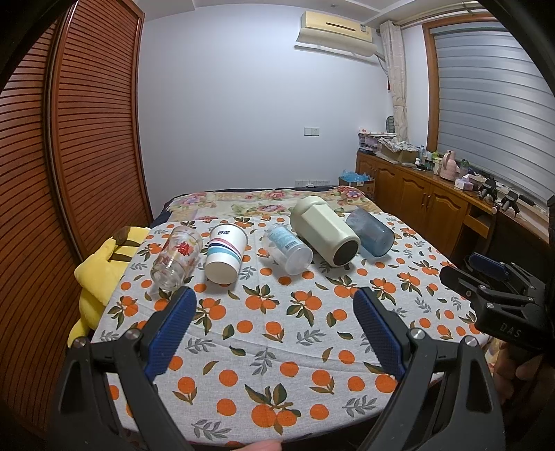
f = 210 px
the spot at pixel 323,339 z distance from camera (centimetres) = 23
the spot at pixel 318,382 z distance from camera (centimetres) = 18
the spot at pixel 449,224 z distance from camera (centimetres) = 113
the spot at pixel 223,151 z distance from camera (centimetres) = 206
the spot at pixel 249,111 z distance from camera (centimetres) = 191
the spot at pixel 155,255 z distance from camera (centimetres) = 37
